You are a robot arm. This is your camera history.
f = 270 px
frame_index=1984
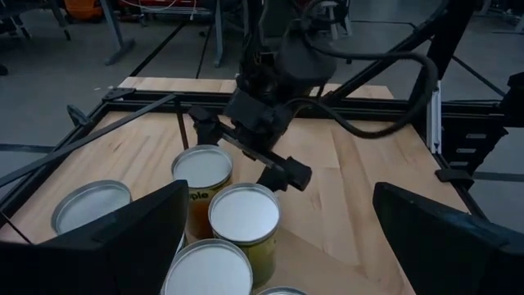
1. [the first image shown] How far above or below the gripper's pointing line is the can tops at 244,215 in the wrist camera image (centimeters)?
down by 8.2
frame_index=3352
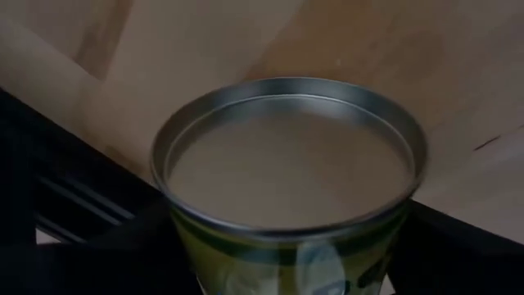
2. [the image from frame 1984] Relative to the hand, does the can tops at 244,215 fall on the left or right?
left
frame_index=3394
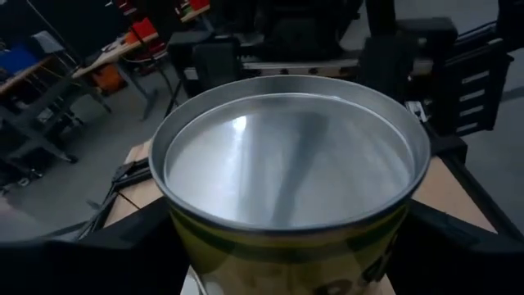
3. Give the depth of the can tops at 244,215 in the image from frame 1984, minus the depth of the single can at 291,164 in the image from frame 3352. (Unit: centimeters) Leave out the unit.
16.0
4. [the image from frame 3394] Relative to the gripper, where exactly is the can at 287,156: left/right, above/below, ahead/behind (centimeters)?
left by 0.3, up by 2.6, back by 2.1
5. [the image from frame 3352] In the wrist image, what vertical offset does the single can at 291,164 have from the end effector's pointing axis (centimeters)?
up by 2.4
